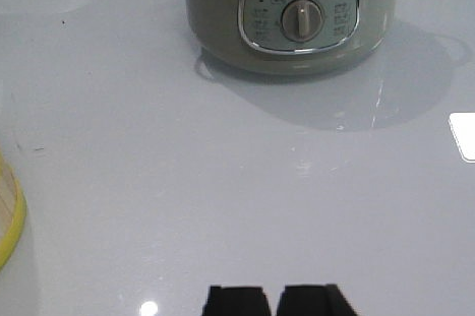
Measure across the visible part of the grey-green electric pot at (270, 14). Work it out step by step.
Real span ≈ 22.7 cm
Edges: (188, 15), (392, 15)
Span in pixels = 392 − 188 = 204 px
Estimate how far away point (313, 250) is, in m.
0.400
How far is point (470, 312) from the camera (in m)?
0.362
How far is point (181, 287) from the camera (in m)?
0.383
